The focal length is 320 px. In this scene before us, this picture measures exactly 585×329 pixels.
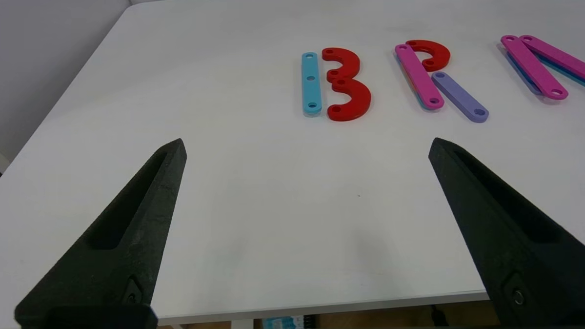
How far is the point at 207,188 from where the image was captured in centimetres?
28.2

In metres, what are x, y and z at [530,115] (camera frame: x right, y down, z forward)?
(0.235, -0.048, 0.311)

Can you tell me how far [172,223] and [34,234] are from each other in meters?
0.122

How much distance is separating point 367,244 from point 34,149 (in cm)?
36.2

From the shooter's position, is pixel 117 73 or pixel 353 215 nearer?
pixel 353 215

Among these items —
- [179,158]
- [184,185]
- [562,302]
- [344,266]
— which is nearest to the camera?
[562,302]

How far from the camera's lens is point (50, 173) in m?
0.310

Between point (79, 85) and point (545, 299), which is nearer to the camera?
point (545, 299)

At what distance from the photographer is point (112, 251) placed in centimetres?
7.3

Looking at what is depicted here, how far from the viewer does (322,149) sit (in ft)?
0.994

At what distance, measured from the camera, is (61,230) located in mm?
263

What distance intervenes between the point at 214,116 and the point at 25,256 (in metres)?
0.207

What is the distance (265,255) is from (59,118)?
0.318 m

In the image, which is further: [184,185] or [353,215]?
[184,185]

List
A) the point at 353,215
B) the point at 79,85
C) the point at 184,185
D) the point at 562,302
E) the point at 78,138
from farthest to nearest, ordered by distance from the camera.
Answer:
the point at 79,85
the point at 78,138
the point at 184,185
the point at 353,215
the point at 562,302

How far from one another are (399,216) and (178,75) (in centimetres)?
32.5

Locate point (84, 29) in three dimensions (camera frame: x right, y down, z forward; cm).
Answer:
(-33.5, -21.7, 49.2)

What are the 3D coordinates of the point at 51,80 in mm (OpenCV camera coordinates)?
(-341, -119, 433)

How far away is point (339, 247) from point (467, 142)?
0.164 meters

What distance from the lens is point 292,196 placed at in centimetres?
26.9

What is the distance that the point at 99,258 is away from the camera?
2.77 inches

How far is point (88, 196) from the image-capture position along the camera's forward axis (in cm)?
28.6

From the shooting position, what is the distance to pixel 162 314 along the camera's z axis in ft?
0.696
